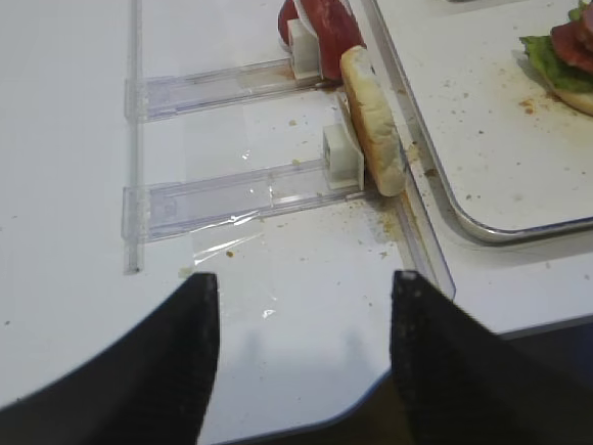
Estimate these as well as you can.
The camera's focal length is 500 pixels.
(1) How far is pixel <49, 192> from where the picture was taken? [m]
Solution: 0.342 m
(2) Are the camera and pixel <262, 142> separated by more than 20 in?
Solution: no
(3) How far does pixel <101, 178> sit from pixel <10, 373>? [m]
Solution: 0.130 m
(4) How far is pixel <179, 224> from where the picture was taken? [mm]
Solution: 321 mm
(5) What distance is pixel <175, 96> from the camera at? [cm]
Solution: 37.7 cm
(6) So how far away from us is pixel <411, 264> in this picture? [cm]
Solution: 29.6 cm
